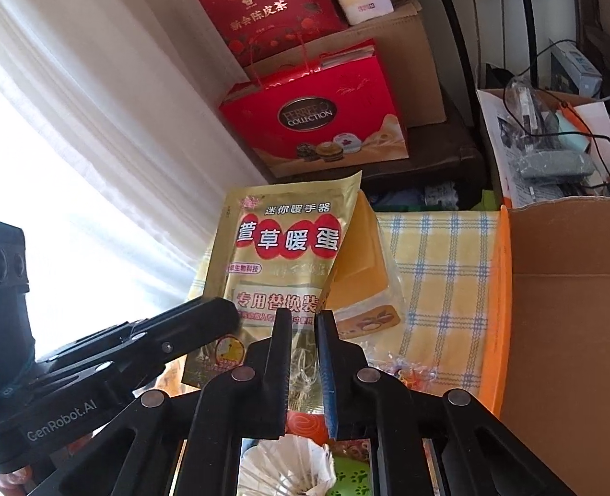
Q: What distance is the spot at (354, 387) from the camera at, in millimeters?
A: Looks like 75 millimeters.
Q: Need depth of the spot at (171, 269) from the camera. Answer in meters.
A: The camera is 0.472 meters from the spot at (171, 269).
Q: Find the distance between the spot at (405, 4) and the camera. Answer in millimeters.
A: It's about 399 millimeters away.
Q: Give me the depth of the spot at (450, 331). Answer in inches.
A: Depth: 8.3 inches.
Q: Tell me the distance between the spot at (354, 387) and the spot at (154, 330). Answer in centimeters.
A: My estimate is 8.9 centimeters.
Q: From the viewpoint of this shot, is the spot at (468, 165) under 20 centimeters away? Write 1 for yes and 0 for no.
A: 0
